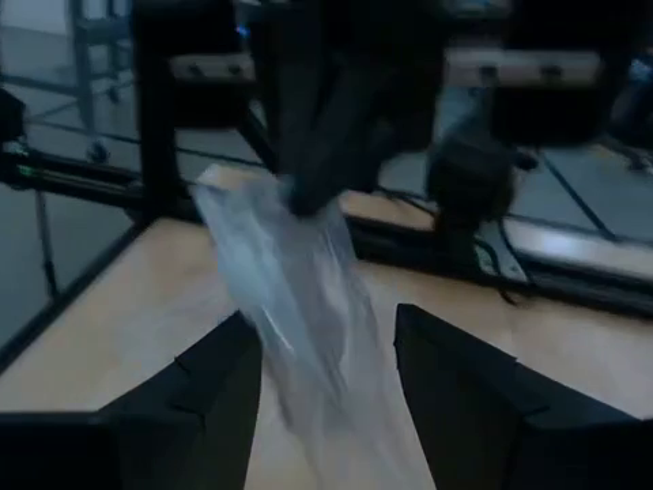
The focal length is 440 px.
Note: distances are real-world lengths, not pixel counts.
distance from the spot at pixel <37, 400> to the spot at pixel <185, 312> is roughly 14 centimetres
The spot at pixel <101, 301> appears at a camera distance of 40 centimetres.
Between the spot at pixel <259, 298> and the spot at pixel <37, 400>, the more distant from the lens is the spot at pixel <37, 400>.
